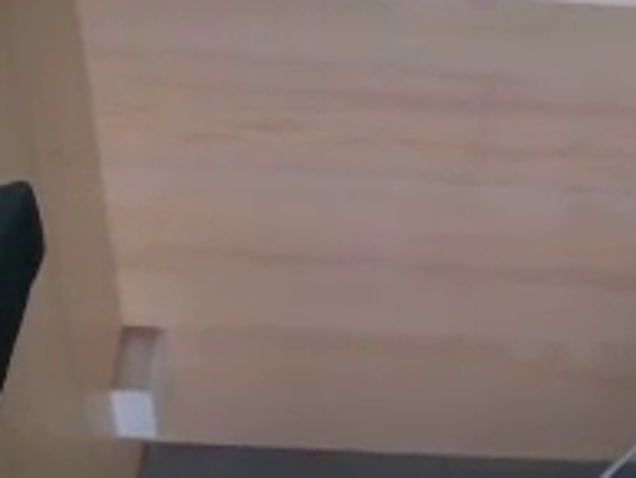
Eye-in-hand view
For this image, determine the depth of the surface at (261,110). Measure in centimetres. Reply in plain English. The depth is 89.3cm.
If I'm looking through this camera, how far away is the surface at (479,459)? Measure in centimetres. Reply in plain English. Roughly 120.9cm from the viewpoint.
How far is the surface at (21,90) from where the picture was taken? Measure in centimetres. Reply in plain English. Approximately 71.2cm.
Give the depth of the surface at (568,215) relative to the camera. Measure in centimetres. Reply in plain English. 96.4cm, roughly.
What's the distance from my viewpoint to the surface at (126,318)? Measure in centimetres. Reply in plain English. 107.2cm.
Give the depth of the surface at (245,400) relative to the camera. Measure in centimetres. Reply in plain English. 116.6cm or so.
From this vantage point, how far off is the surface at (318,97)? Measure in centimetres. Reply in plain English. Its depth is about 88.3cm.
